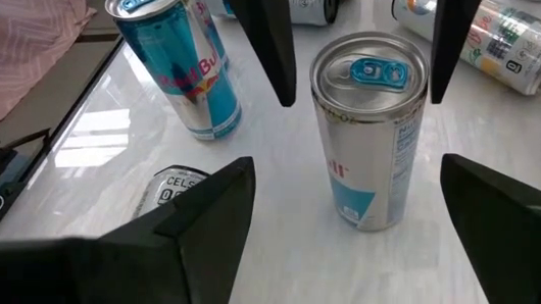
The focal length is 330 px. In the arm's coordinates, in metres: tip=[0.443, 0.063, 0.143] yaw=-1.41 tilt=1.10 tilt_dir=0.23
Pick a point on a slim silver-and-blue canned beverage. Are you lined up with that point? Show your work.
Slim silver-and-blue canned beverage: pixel (369, 131)
Where the gripper would land, going straight down: (363, 290)
Offset right in the image ≈ 0.009 m
Offset up in the image ≈ 0.030 m
Image right, in the arm's axes = (cos(yaw), sin(yaw)) = (cos(-1.41), sin(-1.41)) = (0.160, -0.987)
Image up, in the arm's axes = (-sin(yaw), cos(yaw)) = (0.987, 0.160)
Move = offset right * image right + offset up * image up = 0.009 * (0.160, -0.987) + 0.030 * (0.987, 0.160) = (0.031, -0.004) m
Goal = tip + move = (0.443, 0.063) + (0.031, -0.004) = (0.474, 0.059) m
Length of the move = sqrt(0.031^2 + (-0.004)^2) = 0.031 m
Lined up (within 0.02 m)? 0.031 >= 0.02, so no
